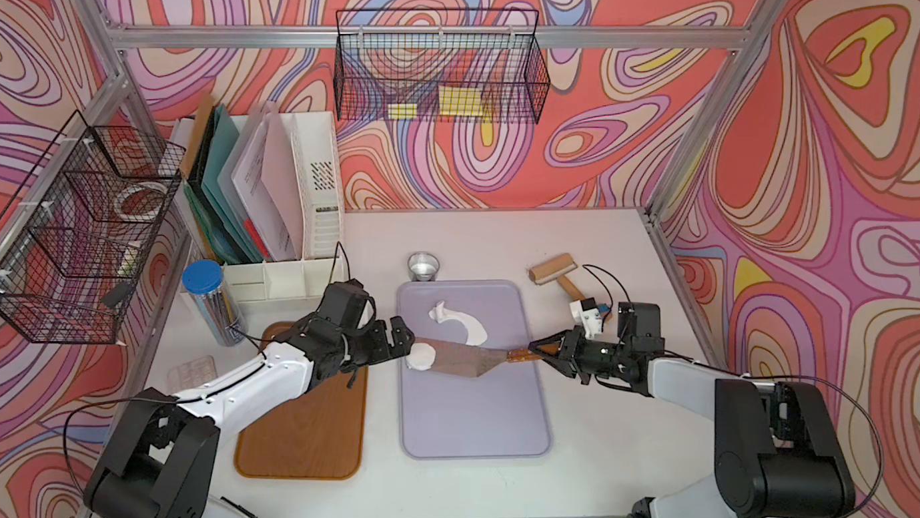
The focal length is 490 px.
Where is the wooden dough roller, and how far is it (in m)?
(554, 270), 1.097 m
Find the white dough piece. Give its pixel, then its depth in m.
(476, 335), 1.000 m
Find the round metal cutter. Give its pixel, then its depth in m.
(422, 265), 1.114 m
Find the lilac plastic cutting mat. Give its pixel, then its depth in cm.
(496, 414), 89.4 cm
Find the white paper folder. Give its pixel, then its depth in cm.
(265, 180), 85.9 cm
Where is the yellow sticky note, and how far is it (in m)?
(453, 100), 0.917 m
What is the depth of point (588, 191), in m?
1.228
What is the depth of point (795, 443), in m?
0.503
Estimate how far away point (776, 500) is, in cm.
44.5
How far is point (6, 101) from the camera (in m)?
0.693
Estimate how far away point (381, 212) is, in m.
1.260
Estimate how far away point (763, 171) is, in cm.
89.1
